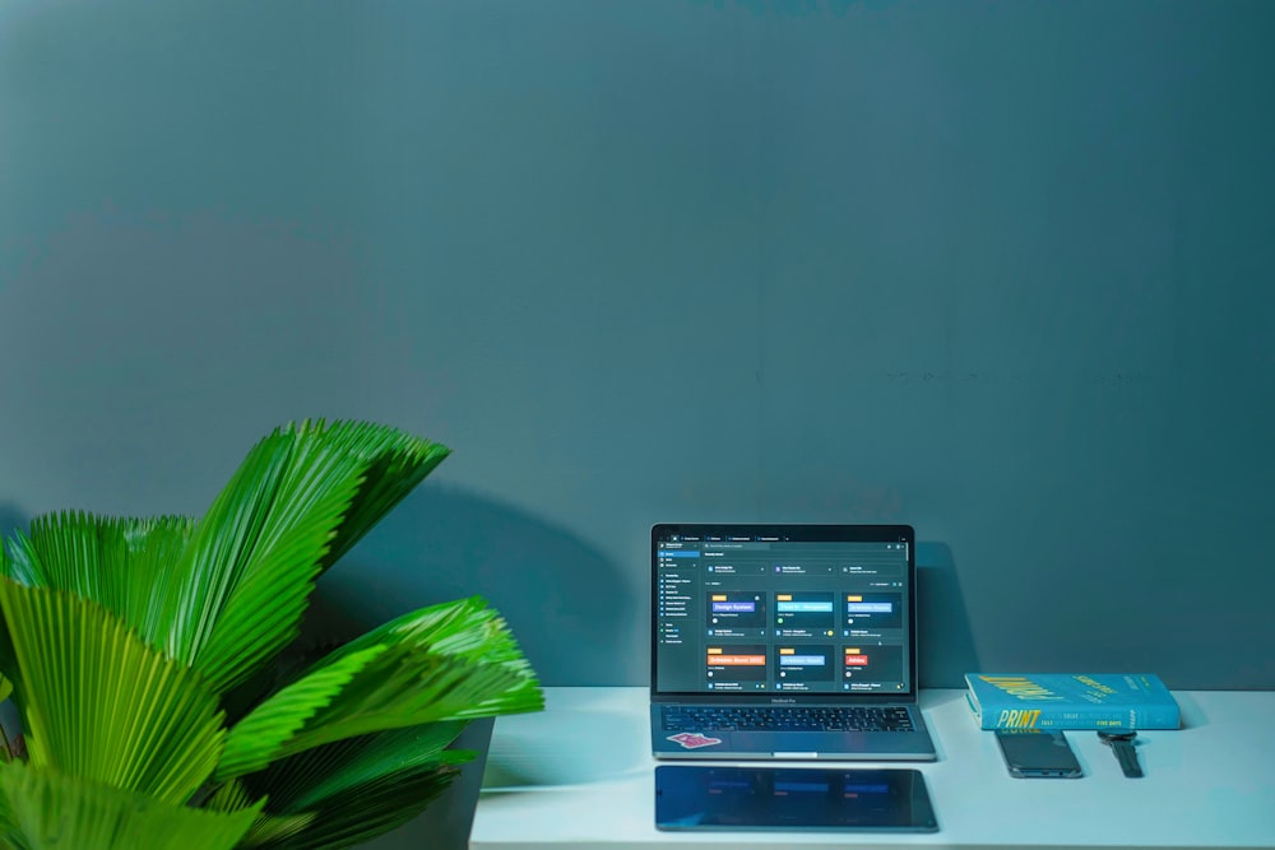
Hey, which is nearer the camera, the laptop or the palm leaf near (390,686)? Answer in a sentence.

Of the laptop and the palm leaf near (390,686), the one in front from the camera's view is the palm leaf.

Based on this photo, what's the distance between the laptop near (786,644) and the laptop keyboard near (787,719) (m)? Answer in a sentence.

distance from the laptop near (786,644) to the laptop keyboard near (787,719) is roughly 0.09 m

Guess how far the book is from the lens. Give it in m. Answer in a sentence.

The distance between the lens and the book is 1.90 m.

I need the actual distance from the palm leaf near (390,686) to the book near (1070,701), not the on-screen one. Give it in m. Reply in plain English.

Straight-line distance, the palm leaf near (390,686) to the book near (1070,701): 0.78 m.

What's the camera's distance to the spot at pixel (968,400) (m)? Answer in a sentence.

In this image, the depth of the spot at pixel (968,400) is roughly 2.00 m.

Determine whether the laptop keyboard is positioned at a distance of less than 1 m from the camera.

No.

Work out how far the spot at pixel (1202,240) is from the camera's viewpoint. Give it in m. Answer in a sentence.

The spot at pixel (1202,240) is at a depth of 1.97 m.

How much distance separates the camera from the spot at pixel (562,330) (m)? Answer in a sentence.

The z-distance from the camera to the spot at pixel (562,330) is 2.00 m.

